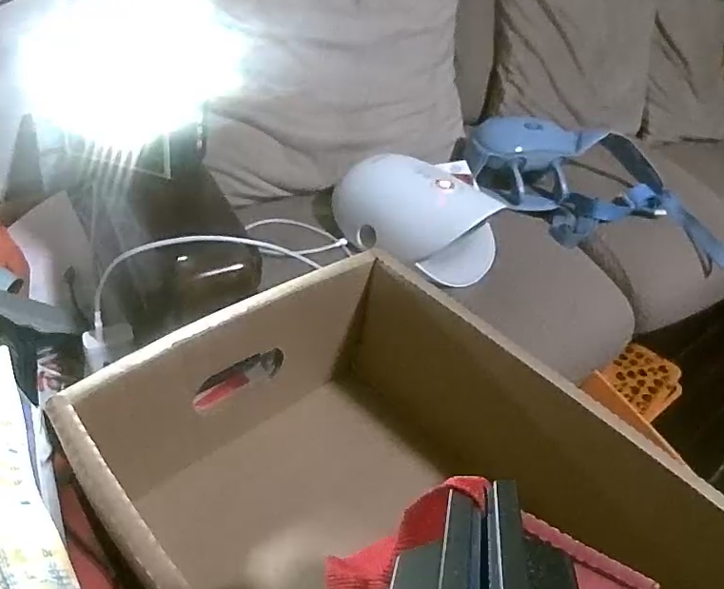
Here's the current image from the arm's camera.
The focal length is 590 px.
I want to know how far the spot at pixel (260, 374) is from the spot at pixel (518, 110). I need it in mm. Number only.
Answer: 925
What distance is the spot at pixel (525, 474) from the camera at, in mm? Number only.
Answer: 356
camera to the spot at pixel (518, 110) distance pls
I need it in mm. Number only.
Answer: 1119
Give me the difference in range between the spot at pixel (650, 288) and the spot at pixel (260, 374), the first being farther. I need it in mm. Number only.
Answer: 457
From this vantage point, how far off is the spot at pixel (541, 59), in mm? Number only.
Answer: 1107
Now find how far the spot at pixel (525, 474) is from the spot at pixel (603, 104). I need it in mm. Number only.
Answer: 1125
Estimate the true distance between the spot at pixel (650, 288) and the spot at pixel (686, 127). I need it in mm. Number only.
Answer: 871
